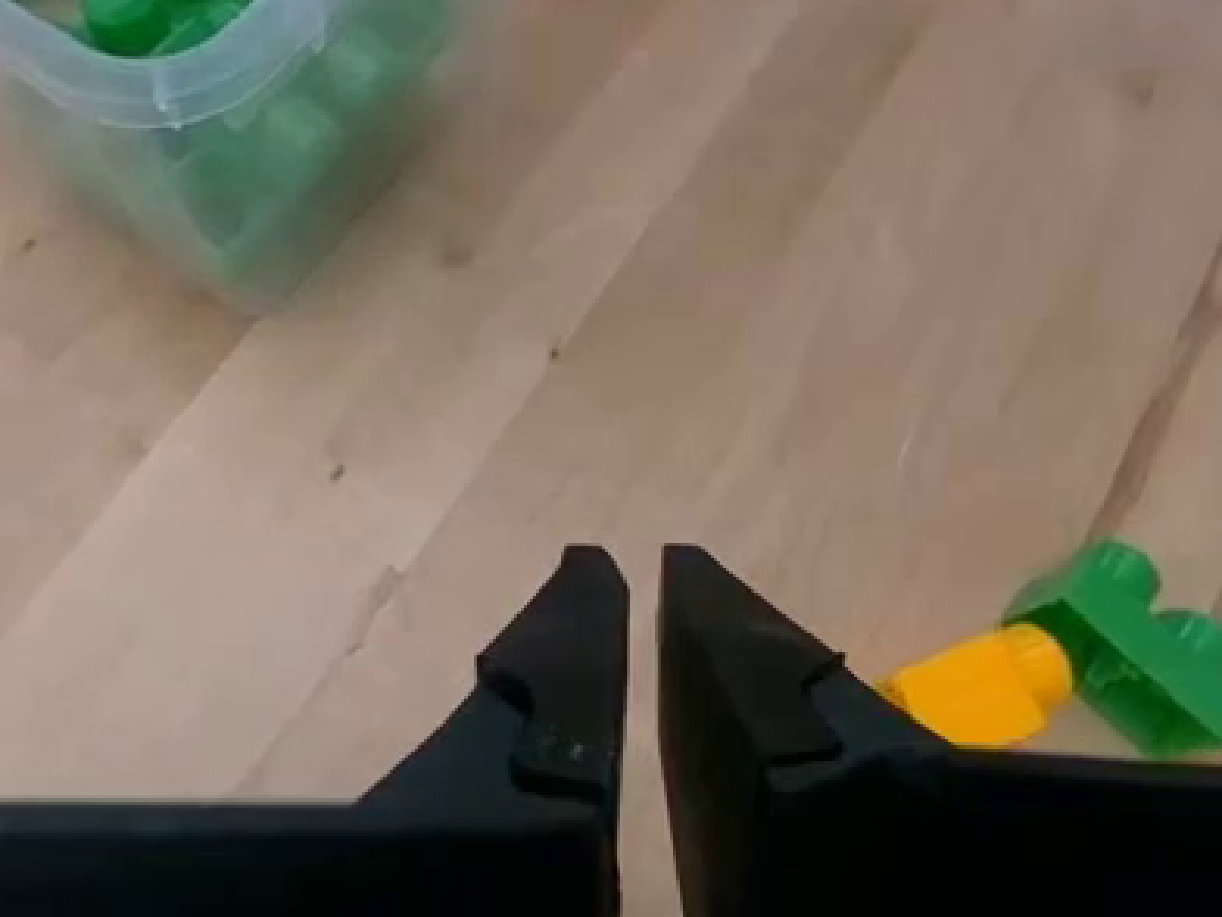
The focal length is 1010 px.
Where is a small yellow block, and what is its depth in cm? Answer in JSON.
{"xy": [980, 693], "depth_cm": 29.4}
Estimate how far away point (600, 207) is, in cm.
37.5
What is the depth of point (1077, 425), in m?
0.359
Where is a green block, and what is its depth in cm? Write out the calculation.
Position in the image: (1154, 659)
Edges: (1092, 702), (1179, 613)
Size in the image = √((1179 - 1092)² + (702 - 613)²) = 124 px
Real size ≈ 3.8 cm
Depth = focal length × real size / size in the image = 1010 × 3.8 / 124 = 31.0 cm
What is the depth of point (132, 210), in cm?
31.8
